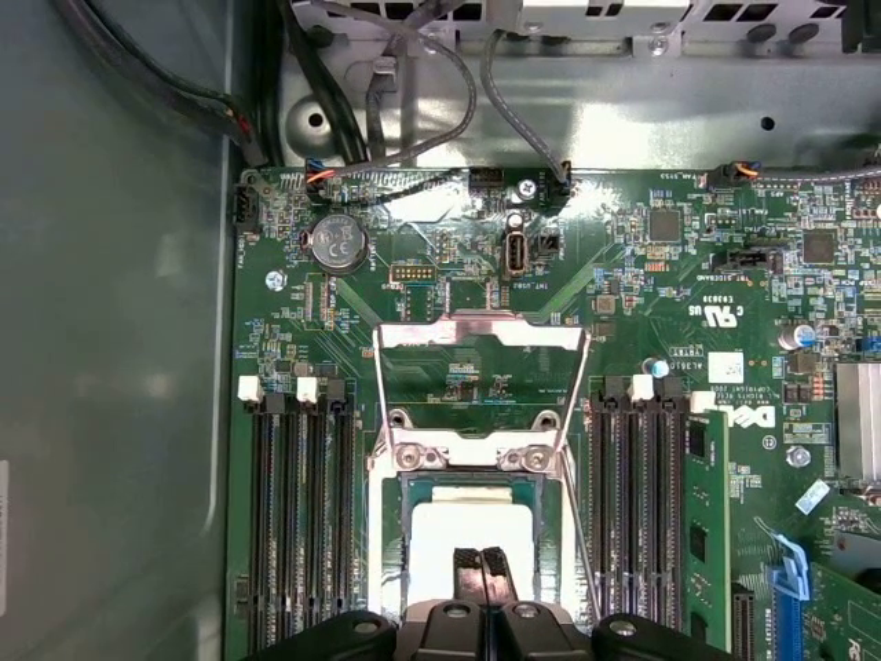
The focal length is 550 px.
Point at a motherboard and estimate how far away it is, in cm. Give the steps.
Location: (603, 378)
Opposite edges: (232, 413), (872, 415)
Span in the image = sqrt((872 - 232)^2 + (415 - 413)^2) = 640 px
Actual span: about 23.0 cm
Distance from the camera = focal length * actual span / span in the image = 550 * 23.0 / 640 = 19.8 cm
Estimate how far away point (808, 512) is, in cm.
19.9
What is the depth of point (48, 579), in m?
0.116
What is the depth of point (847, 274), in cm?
20.3
